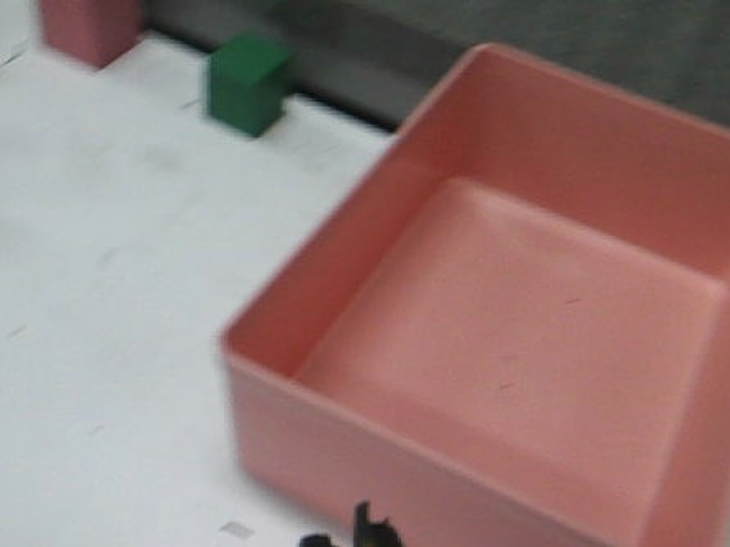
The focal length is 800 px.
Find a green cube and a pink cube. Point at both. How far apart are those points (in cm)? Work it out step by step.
Green cube: pixel (247, 81), depth ~ 58.7 cm
Pink cube: pixel (95, 31), depth ~ 63.8 cm
Gap in the image plane ~ 13.7 cm
Depth gap = 63.8 - 58.7 = 5.1 cm
Distance = sqrt(gap in the image plane**2 + depth gap**2) = sqrt(13.7**2 + 5.1**2) = 14.6 cm
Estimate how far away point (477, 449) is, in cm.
46.6
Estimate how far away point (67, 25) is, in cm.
63.8
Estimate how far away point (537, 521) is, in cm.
33.8
